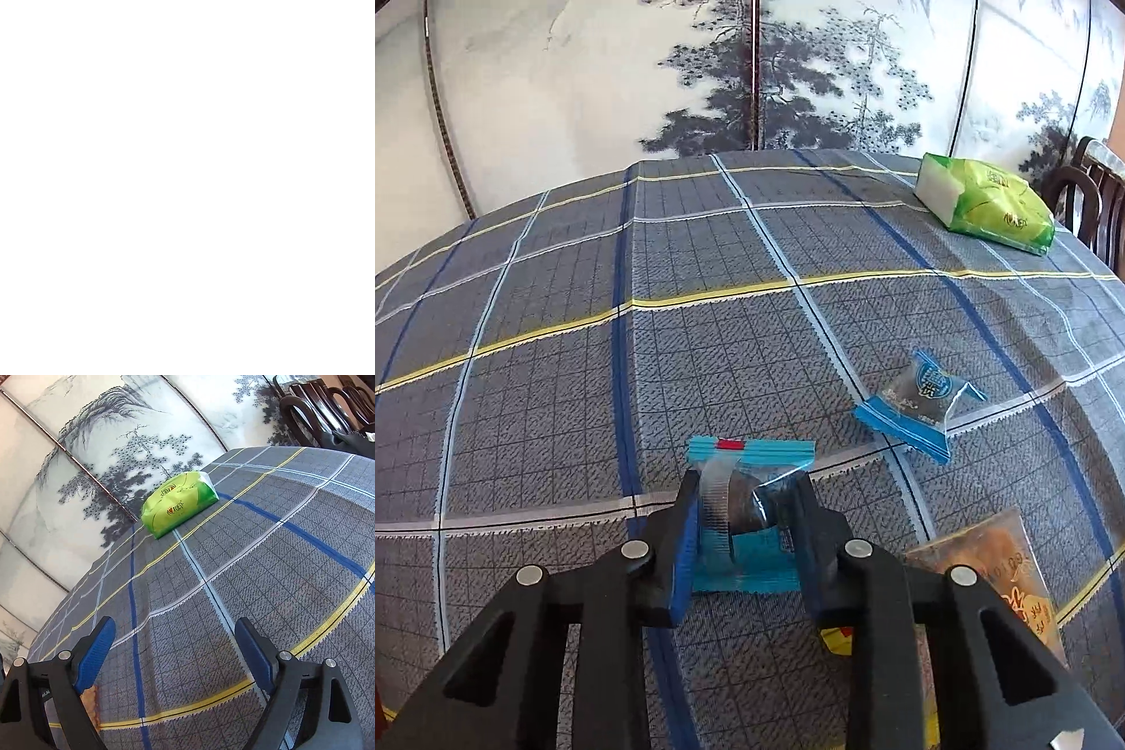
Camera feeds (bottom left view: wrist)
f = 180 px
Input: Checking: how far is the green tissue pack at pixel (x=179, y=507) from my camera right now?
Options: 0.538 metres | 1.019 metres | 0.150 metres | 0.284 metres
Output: 0.284 metres
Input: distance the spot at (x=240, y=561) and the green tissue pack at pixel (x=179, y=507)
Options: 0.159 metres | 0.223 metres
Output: 0.159 metres
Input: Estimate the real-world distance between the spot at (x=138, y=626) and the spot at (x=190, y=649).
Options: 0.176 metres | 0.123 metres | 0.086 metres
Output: 0.086 metres
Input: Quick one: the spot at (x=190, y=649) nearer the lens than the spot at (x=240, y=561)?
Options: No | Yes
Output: Yes
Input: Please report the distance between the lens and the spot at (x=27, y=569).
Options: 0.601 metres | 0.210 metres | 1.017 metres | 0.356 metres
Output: 0.601 metres
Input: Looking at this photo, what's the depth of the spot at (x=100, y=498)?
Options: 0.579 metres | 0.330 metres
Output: 0.579 metres
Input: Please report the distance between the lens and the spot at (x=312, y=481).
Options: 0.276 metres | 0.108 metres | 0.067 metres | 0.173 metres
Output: 0.173 metres
